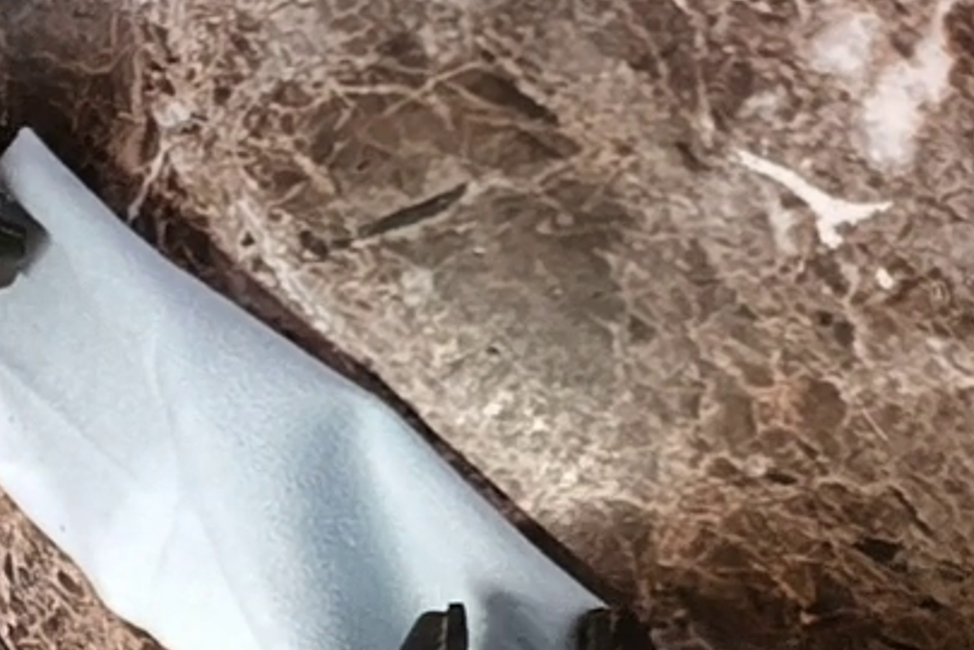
1. Relative to where the hand is now, is the light blue cloth at <244, 501> left or right? Answer in a sentence.
In the photo, the light blue cloth at <244, 501> is found to the left of the gripper.
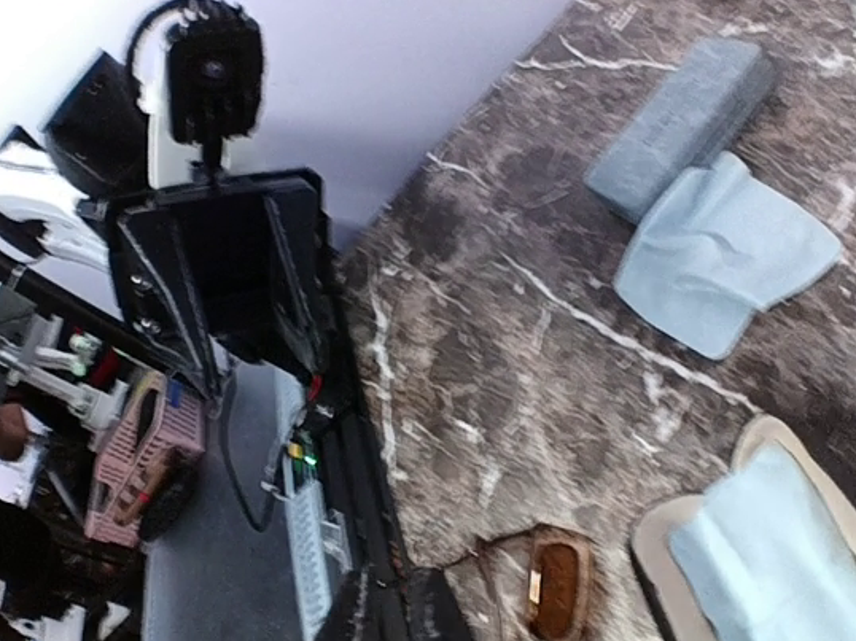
2. Relative to where the hand is now, is the light blue cloth at <723, 248> left or right? Answer in a sentence.
In the photo, the light blue cloth at <723, 248> is found to the right of the gripper.
